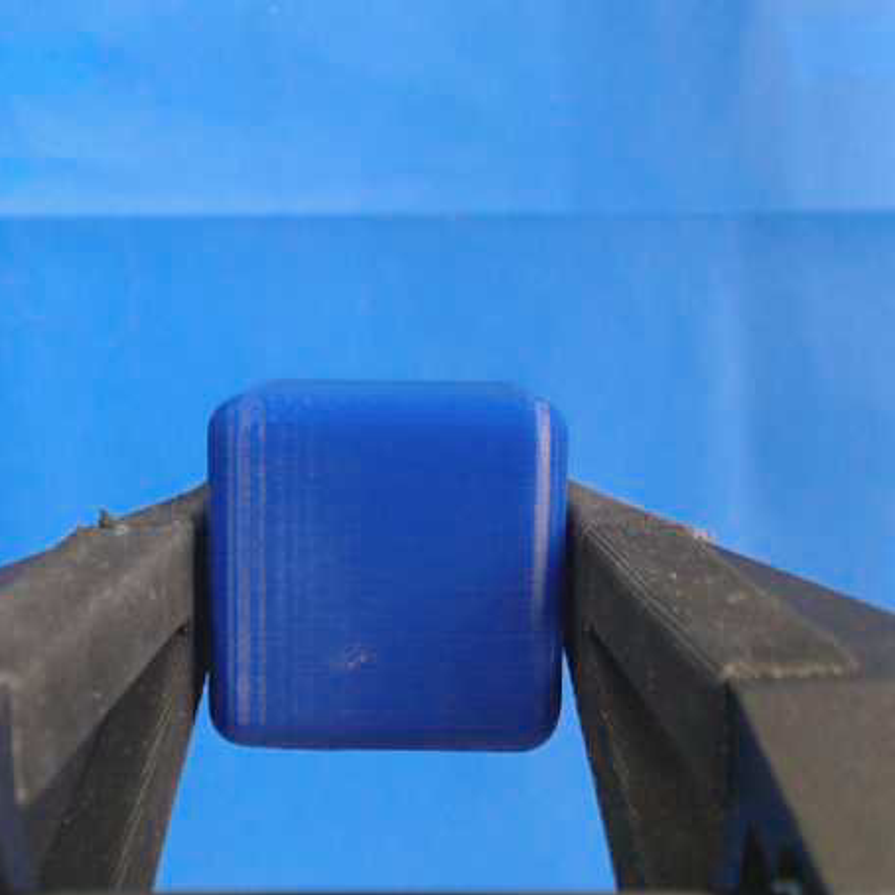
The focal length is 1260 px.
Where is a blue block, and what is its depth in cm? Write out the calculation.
Position in the image: (389, 513)
Opposite edges: (385, 748), (388, 384)
Size in pixels = sqrt((388 - 385)^2 + (748 - 384)^2) = 364 px
Actual size ≈ 4.0 cm
Depth = focal length * actual size / size in pixels = 1260 * 4.0 / 364 = 13.8 cm
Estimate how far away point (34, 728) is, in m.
0.10
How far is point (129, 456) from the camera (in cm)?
39.8
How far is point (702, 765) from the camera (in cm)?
9.8
